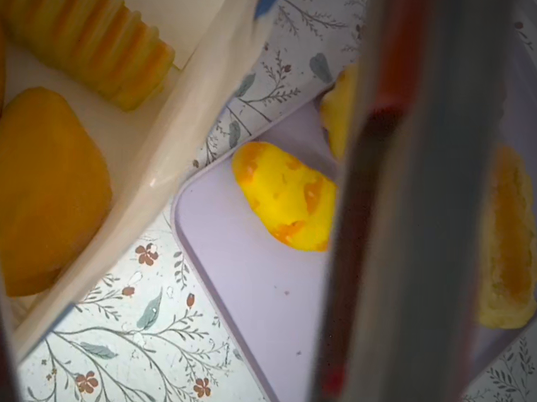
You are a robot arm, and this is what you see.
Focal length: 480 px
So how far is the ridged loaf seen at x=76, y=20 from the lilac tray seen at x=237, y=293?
22.3cm
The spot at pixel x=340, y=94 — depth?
38.2cm
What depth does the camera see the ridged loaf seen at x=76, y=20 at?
28.9cm
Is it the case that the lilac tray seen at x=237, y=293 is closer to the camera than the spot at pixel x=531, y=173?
yep
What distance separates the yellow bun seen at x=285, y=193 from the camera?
36.1cm
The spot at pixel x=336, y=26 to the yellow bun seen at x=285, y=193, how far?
16.6cm
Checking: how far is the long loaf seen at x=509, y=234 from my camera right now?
44.1cm
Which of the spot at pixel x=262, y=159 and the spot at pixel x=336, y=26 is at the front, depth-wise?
the spot at pixel x=262, y=159
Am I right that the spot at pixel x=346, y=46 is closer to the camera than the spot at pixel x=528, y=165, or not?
yep
